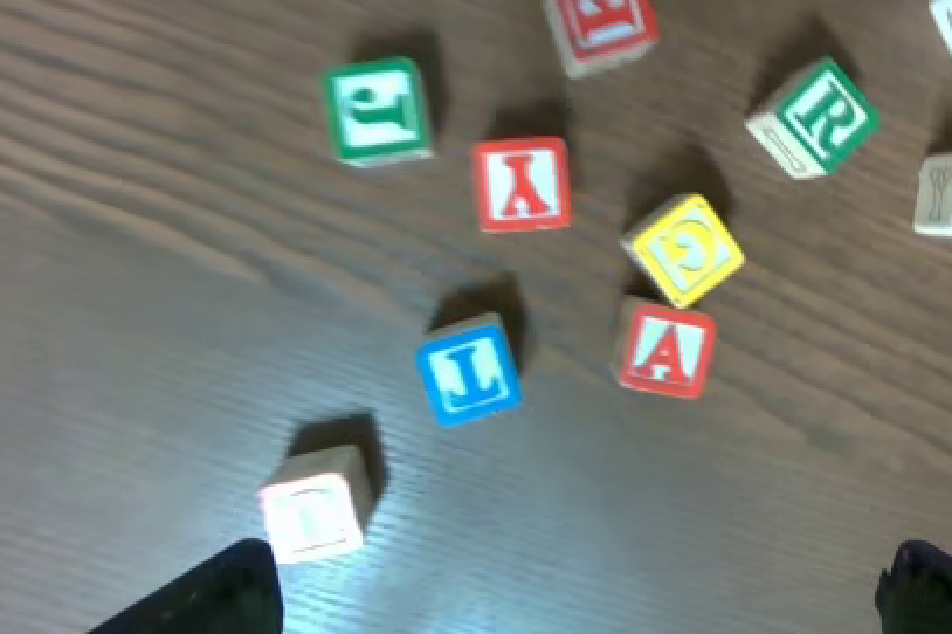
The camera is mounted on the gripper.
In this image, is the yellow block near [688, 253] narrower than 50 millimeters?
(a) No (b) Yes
(b)
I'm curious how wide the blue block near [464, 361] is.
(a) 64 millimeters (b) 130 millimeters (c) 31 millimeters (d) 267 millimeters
(c)
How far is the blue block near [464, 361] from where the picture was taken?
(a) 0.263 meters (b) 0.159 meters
(a)
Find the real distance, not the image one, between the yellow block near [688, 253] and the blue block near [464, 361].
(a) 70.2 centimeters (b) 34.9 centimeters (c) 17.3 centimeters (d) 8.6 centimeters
(d)
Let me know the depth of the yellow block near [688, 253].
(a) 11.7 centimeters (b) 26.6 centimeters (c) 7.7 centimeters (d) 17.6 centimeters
(b)
